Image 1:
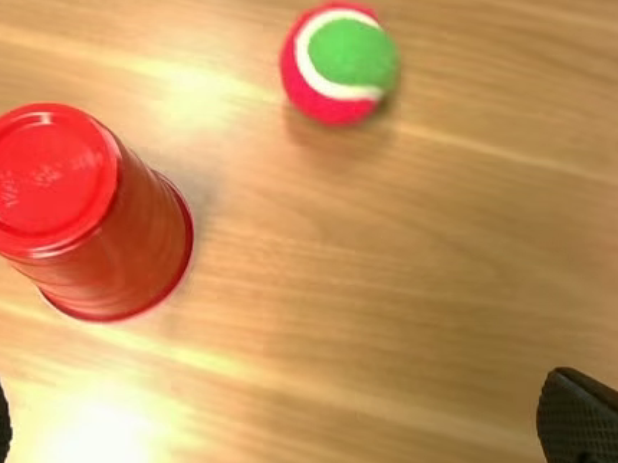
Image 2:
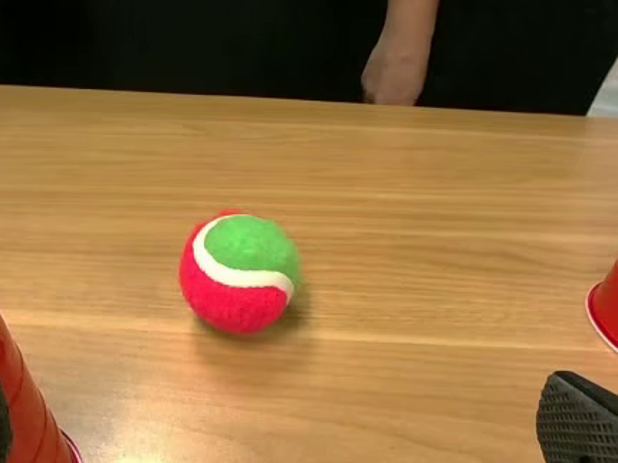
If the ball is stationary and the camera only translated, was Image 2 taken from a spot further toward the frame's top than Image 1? yes
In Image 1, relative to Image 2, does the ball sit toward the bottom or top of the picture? top
